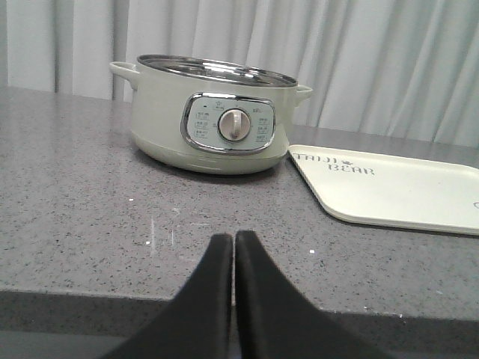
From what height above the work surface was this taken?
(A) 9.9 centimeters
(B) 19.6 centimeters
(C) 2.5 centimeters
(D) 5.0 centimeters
B
